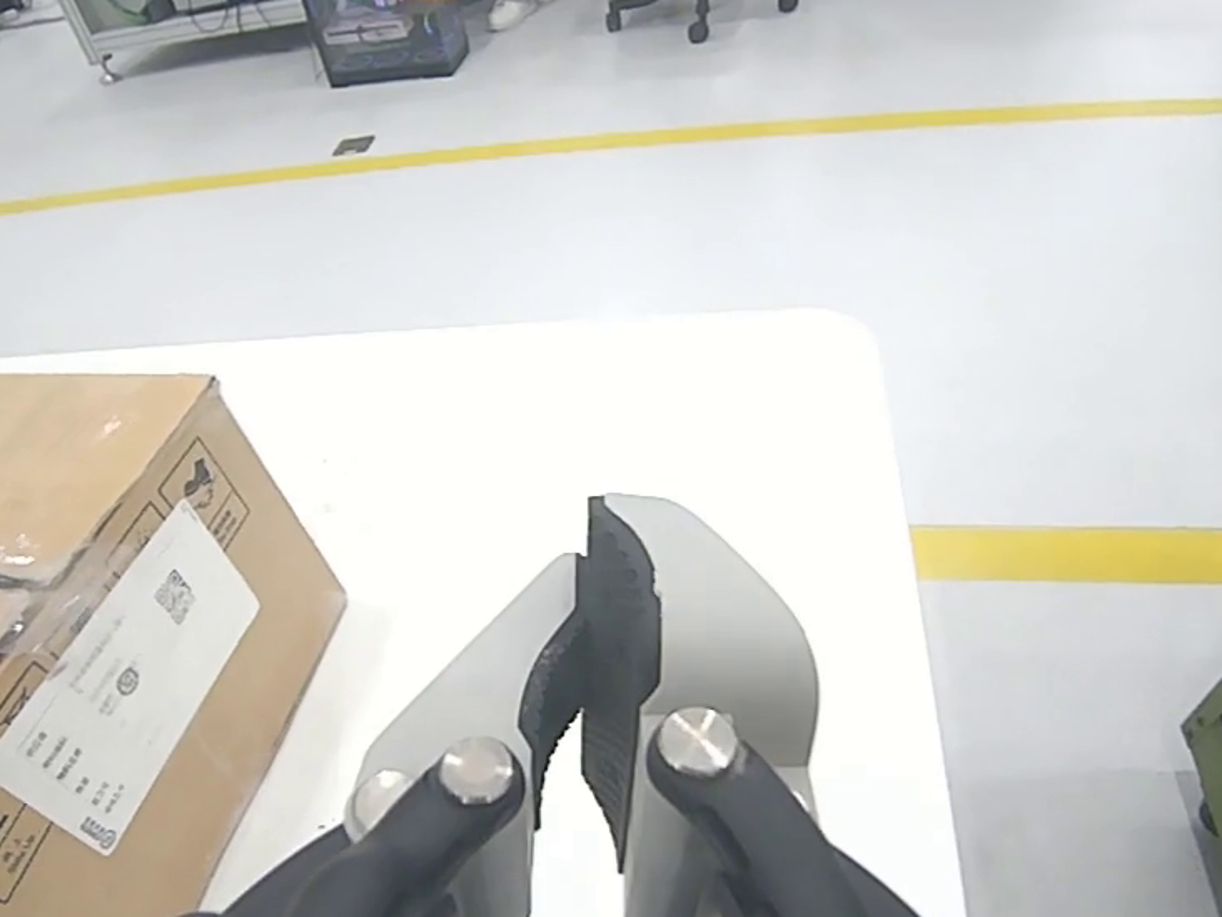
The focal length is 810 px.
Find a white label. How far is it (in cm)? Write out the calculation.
Pixel: (95, 734)
Edges: (43, 814), (222, 552)
Size in the image = sqrt((222 - 43)^2 + (814 - 552)^2) = 317 px
Actual size ≈ 12.5 cm
Depth = focal length * actual size / size in the image = 810 * 12.5 / 317 = 31.9 cm
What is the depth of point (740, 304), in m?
1.600
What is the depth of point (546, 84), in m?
2.415
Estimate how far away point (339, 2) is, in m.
2.522
